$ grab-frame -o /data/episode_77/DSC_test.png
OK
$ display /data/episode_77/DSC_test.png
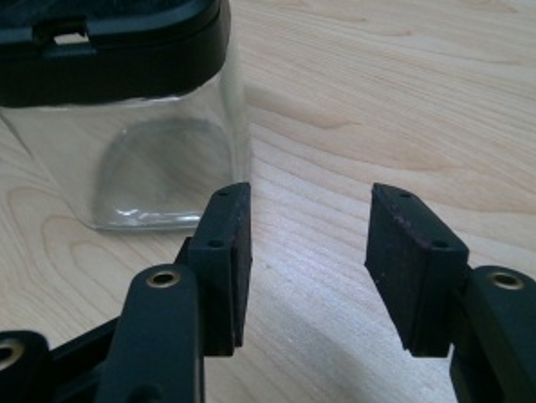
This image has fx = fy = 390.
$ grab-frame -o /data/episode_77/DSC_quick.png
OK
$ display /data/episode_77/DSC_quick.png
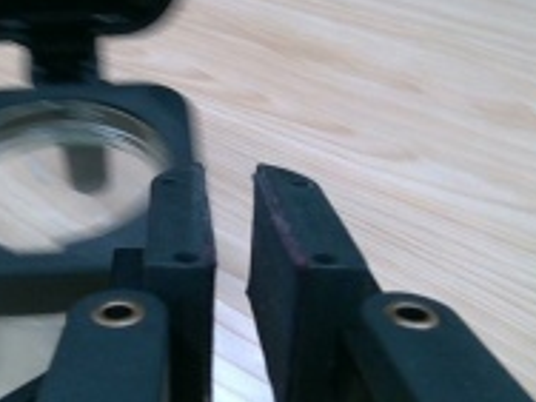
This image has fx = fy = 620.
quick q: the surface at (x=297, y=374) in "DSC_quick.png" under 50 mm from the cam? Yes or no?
No.
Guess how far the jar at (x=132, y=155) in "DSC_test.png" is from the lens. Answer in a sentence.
The jar at (x=132, y=155) in "DSC_test.png" sits 129 mm from the camera.
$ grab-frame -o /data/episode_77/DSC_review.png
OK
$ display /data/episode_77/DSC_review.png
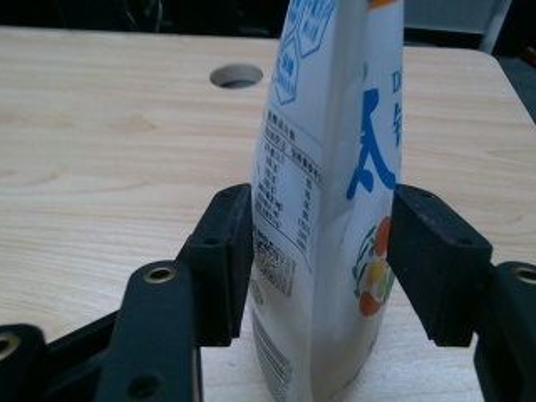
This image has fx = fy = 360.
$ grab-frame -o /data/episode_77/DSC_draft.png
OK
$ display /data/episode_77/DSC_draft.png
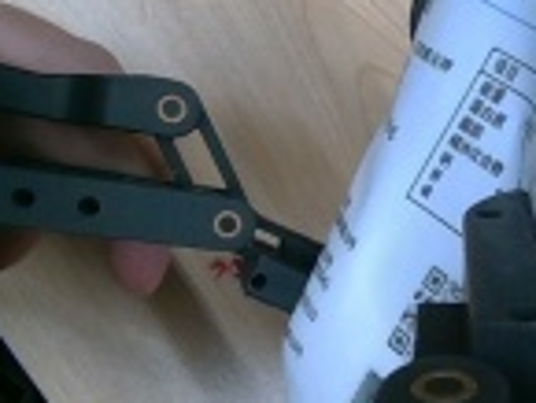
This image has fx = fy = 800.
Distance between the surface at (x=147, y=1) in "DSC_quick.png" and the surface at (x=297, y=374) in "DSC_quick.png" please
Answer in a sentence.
Measured point to point, the surface at (x=147, y=1) in "DSC_quick.png" and the surface at (x=297, y=374) in "DSC_quick.png" are 131 mm apart.
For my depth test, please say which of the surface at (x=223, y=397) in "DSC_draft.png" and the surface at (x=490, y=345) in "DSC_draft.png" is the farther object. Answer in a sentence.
Comparing the surface at (x=490, y=345) in "DSC_draft.png" and the surface at (x=223, y=397) in "DSC_draft.png", the more distant object is the surface at (x=223, y=397) in "DSC_draft.png".
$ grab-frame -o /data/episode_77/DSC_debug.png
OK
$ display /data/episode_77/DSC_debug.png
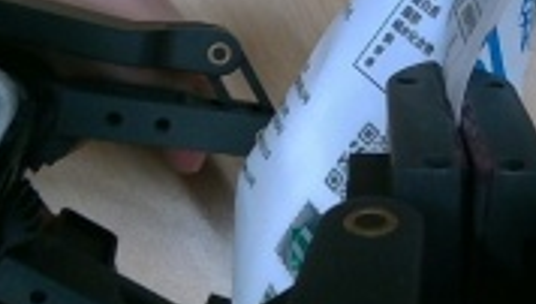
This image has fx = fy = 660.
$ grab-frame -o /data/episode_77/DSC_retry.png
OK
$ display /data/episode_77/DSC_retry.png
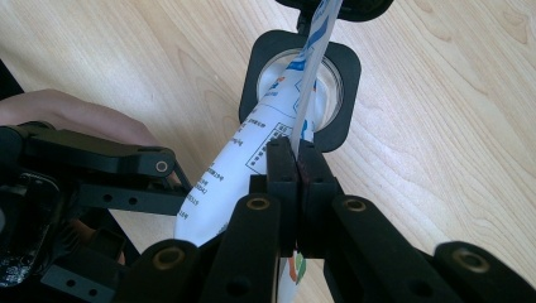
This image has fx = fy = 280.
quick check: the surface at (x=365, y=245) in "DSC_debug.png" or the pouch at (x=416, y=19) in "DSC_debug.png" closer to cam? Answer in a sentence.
Between the surface at (x=365, y=245) in "DSC_debug.png" and the pouch at (x=416, y=19) in "DSC_debug.png", the one closer to the camera is the surface at (x=365, y=245) in "DSC_debug.png".
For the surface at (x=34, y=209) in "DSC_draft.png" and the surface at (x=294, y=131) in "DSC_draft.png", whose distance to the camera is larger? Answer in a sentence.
Of the pair the surface at (x=34, y=209) in "DSC_draft.png" and the surface at (x=294, y=131) in "DSC_draft.png", the one farther out is the surface at (x=294, y=131) in "DSC_draft.png".
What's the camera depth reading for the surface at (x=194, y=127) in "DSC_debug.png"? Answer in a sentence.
The surface at (x=194, y=127) in "DSC_debug.png" lies at roughly 155 mm from the camera.
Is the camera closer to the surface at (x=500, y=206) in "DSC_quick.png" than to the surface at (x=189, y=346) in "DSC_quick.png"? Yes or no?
No.
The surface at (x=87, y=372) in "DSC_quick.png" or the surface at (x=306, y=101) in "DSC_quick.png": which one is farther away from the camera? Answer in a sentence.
Out of the surface at (x=87, y=372) in "DSC_quick.png" and the surface at (x=306, y=101) in "DSC_quick.png", the one further from the camera is the surface at (x=306, y=101) in "DSC_quick.png".
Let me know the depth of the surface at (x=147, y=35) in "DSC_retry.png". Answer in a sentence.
The z-distance from the camera to the surface at (x=147, y=35) in "DSC_retry.png" is 254 mm.
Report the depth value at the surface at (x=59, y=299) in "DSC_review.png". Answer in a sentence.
Measured from the camera, the surface at (x=59, y=299) in "DSC_review.png" is 186 mm away.
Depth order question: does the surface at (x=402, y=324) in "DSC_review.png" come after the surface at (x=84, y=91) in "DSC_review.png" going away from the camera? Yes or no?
No.
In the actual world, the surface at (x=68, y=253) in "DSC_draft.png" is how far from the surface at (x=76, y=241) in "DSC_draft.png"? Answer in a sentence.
Going straight from the surface at (x=68, y=253) in "DSC_draft.png" to the surface at (x=76, y=241) in "DSC_draft.png" covers 4 mm.
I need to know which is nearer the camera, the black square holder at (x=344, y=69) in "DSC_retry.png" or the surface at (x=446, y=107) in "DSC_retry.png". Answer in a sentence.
Of the two, the black square holder at (x=344, y=69) in "DSC_retry.png" and the surface at (x=446, y=107) in "DSC_retry.png", the one nearest the camera is the black square holder at (x=344, y=69) in "DSC_retry.png".
